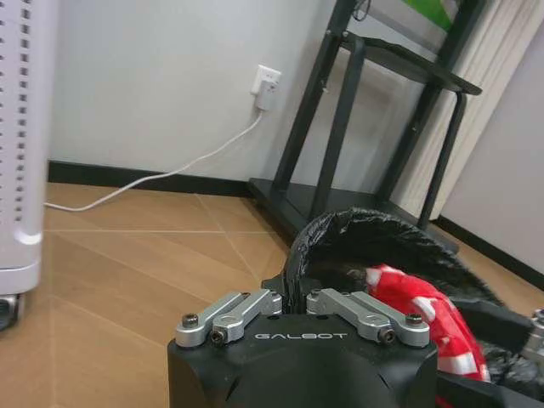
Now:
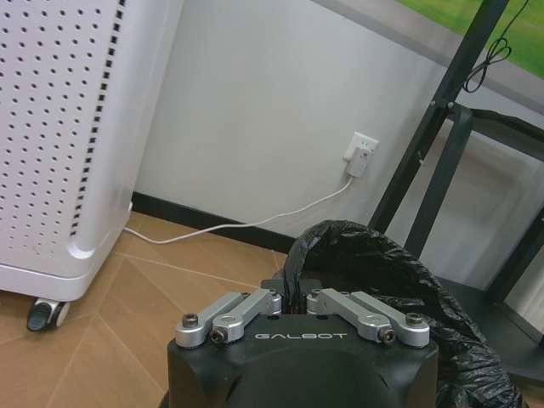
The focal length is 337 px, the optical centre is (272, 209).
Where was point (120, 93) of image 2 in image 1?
[46, 50]
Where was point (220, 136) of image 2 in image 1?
[121, 82]
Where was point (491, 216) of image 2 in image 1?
[375, 131]
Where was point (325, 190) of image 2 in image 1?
[238, 127]
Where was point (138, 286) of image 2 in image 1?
[82, 258]
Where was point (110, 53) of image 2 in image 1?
[24, 0]
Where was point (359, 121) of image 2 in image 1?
[262, 53]
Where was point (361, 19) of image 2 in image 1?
out of view
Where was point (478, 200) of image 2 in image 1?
[365, 118]
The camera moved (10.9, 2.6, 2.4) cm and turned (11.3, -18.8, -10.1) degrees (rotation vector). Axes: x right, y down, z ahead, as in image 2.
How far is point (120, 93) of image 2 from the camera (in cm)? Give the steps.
Match in image 1: (46, 50)
Lens distortion: small
With the camera's turn undone = (46, 50) rotated by (-11.3, 18.8, 10.1) degrees = (210, 119)
Parallax in x = 210 − 120 = 90 px
Pixels from centre = 210 − 272 = -62 px
Depth = (focal length × move right − pixels from centre × move ahead) ÷ parallax = (337 × 10.9 − (-62) × 2.4) ÷ 90 = (3673.3 − (-148.8)) ÷ 90 = 3822.1 ÷ 90 = 42.5 cm
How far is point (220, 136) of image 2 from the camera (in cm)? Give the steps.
Match in image 1: (121, 82)
Lens distortion: small
With the camera's turn undone = (121, 82) rotated by (-11.3, 18.8, 10.1) degrees = (260, 148)
Parallax in x = 260 − 220 = 40 px
Pixels from centre = 260 − 272 = -12 px
Depth = (focal length × move right − pixels from centre × move ahead) ÷ parallax = (337 × 10.9 − (-12) × 2.4) ÷ 40 = (3673.3 − (-28.8)) ÷ 40 = 3702.1 ÷ 40 = 92.6 cm
